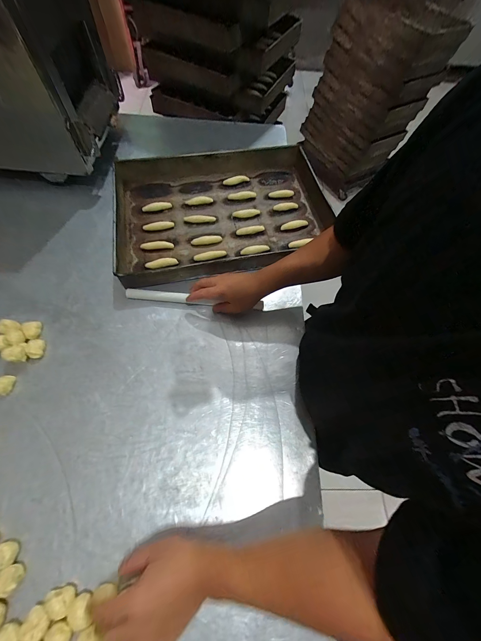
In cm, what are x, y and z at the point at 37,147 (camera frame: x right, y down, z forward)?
(-45.5, -38.8, 57.2)

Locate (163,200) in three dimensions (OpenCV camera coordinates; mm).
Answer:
(-199, -312, 661)

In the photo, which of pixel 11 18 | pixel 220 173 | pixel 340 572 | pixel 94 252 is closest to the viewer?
pixel 340 572

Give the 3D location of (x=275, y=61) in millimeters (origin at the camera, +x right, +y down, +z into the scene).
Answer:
(117, -877, 864)

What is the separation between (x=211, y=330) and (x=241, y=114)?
2.808ft

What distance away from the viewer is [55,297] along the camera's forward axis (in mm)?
536

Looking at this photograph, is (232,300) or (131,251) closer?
(232,300)

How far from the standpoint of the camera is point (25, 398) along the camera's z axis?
1.465 ft

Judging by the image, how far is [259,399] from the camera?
466 millimetres

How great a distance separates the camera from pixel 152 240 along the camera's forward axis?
0.605 m

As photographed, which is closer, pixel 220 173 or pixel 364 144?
pixel 220 173

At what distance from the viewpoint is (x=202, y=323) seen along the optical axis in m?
0.528

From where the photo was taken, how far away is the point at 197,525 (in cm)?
38.2

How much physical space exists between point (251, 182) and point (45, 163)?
508mm

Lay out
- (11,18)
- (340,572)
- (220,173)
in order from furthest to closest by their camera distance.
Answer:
(220,173)
(11,18)
(340,572)

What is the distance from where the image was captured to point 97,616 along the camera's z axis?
0.284 metres

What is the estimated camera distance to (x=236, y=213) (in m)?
0.656

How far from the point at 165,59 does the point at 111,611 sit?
130.5cm

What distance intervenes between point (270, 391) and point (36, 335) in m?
0.457

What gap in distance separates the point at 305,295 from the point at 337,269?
19.8 cm

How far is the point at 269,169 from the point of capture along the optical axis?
72.4 centimetres

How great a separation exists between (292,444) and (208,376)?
0.624 ft

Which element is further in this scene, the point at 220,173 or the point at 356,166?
the point at 356,166
